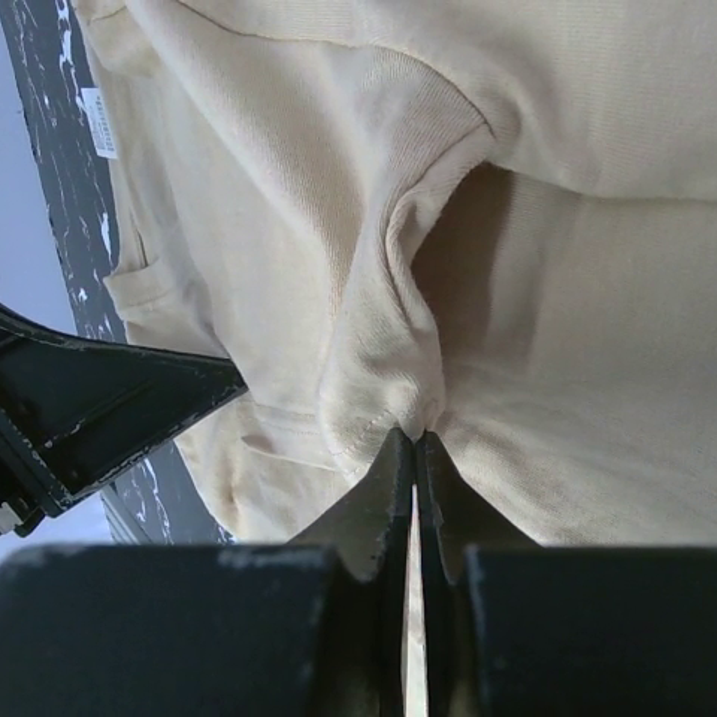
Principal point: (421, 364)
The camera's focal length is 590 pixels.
hey, could you tell me where the white label is compared to the gripper's fingertips? i'd like x, y, z in cm, with the camera's axes being x right, y down, z forward.
Answer:
(-15.3, -12.6, 13.5)
